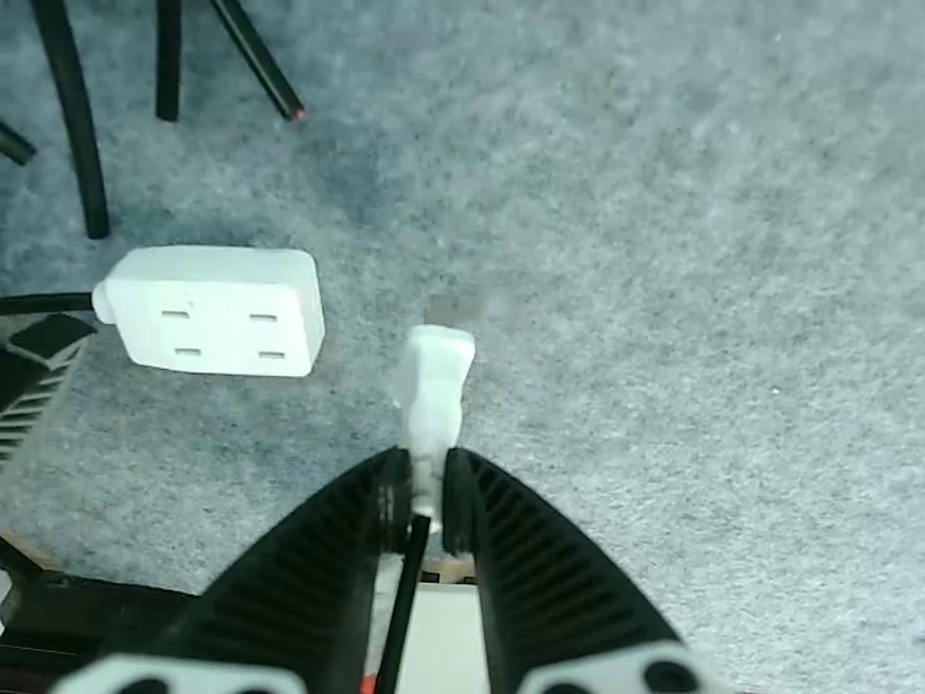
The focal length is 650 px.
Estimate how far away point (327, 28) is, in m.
0.137
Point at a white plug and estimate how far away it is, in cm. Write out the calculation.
Position in the image: (200, 310)
Edge pixels: (92, 304), (320, 314)
Apparent size = √((320 - 92)² + (314 - 304)²) = 228 px
Physical size ≈ 5.6 cm
Distance from the camera = focal length × physical size / apparent size = 650 × 5.6 / 228 = 16.0 cm
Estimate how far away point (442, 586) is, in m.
0.250
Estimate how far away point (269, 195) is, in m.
0.161
